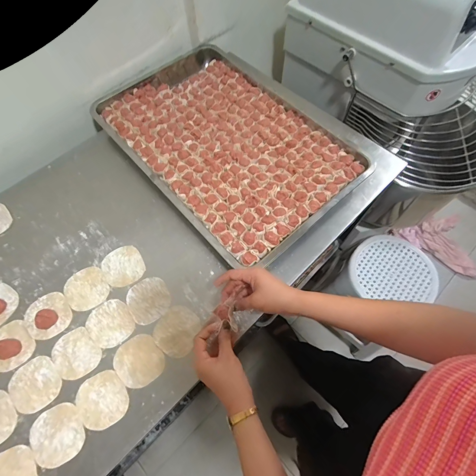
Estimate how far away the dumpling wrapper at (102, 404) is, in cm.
45.6
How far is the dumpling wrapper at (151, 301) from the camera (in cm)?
52.5
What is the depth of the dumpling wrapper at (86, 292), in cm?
53.7
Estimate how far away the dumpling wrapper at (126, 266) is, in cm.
55.5
